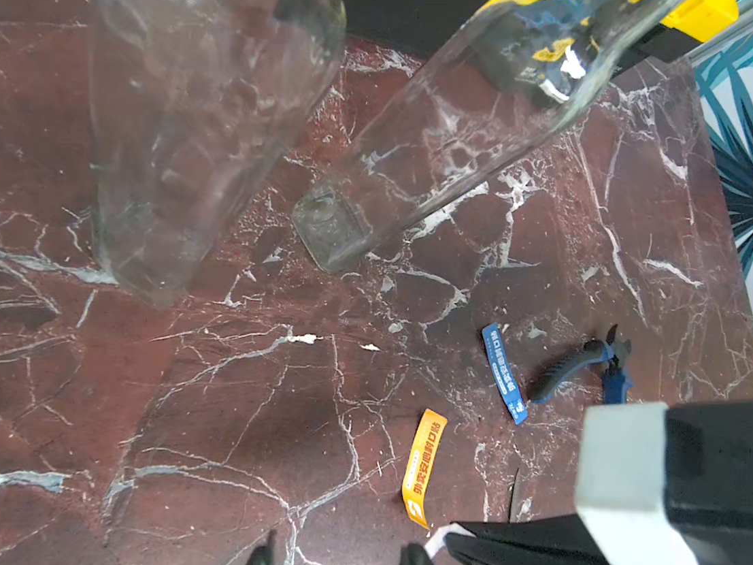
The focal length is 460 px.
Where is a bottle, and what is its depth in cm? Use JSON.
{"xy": [522, 69], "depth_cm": 16.5}
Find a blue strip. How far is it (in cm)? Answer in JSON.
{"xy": [508, 389], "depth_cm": 39.1}
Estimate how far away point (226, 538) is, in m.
0.265
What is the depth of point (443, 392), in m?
0.360
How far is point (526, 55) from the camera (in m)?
0.163
